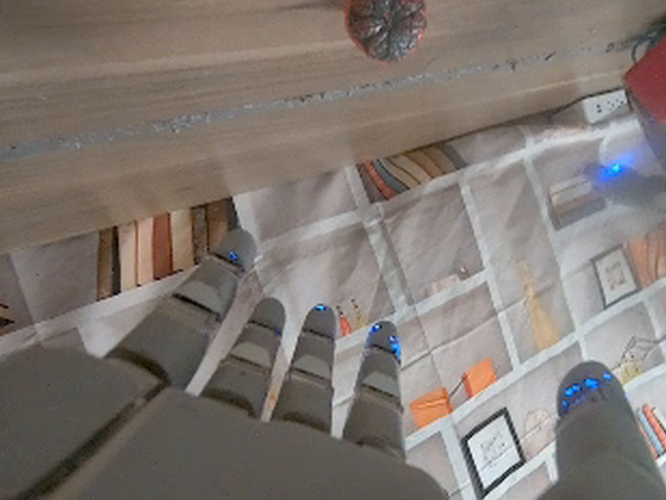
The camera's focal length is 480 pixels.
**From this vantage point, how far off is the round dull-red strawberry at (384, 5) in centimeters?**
24.6 centimetres

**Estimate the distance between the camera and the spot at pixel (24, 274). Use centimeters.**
52.0 centimetres

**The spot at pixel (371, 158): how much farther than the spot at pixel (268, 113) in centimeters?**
30.3 centimetres

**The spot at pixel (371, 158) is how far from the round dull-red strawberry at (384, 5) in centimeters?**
45.5 centimetres

